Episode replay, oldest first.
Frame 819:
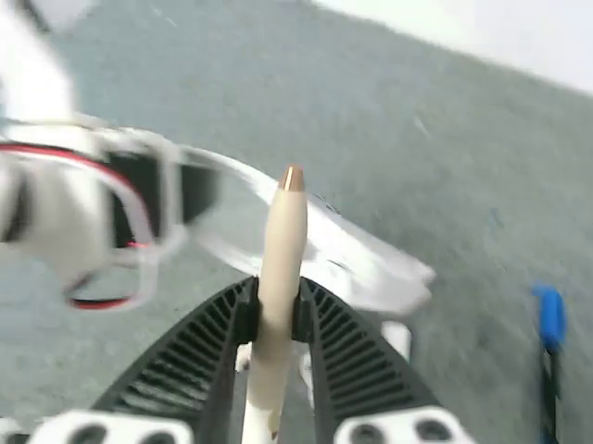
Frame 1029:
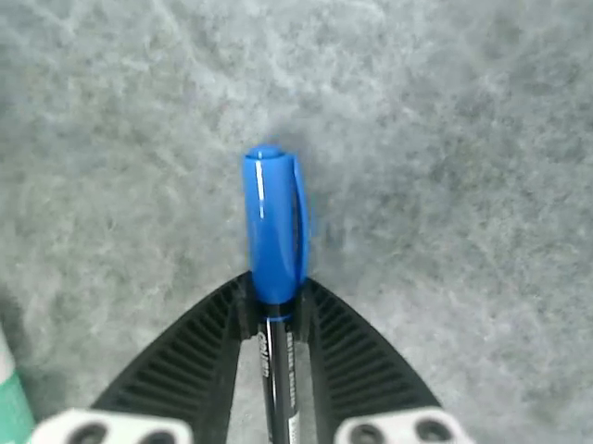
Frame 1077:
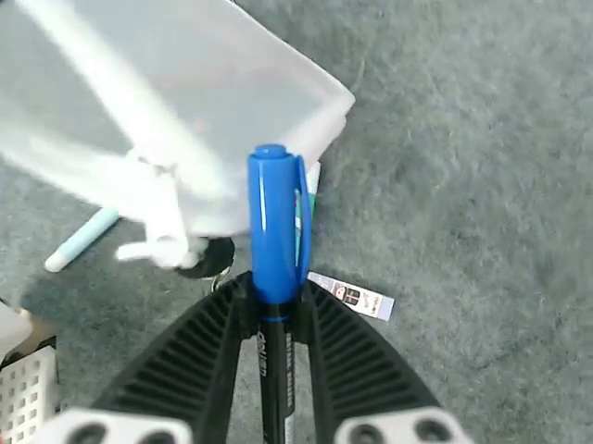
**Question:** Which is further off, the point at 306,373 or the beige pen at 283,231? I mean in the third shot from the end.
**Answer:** I think the point at 306,373.

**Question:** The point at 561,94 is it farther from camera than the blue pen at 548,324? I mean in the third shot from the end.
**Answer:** yep

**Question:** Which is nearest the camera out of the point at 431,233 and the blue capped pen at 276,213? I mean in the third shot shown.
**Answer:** Should be the blue capped pen at 276,213.

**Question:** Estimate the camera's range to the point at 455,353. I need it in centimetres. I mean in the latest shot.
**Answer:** Estimated at 29.2 cm.

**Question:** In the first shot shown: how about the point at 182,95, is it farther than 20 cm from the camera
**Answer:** yep

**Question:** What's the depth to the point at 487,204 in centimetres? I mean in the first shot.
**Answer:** 40.1 cm or so.

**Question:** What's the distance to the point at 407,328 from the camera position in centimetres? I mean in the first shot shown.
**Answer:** 32.3 cm or so.

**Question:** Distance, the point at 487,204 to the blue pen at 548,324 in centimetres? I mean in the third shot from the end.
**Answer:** roughly 12.9 cm

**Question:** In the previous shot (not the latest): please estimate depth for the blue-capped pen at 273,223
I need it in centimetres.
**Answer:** Around 10.8 cm.

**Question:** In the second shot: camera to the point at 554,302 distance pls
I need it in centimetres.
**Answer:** The point at 554,302 sits about 12.9 cm away.

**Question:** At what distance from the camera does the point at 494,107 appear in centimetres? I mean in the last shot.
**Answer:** The camera is 29.5 cm from the point at 494,107.

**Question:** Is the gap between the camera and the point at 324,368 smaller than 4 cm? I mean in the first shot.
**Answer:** nope

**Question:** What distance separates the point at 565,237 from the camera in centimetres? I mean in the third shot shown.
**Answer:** The point at 565,237 sits about 29.0 cm away.

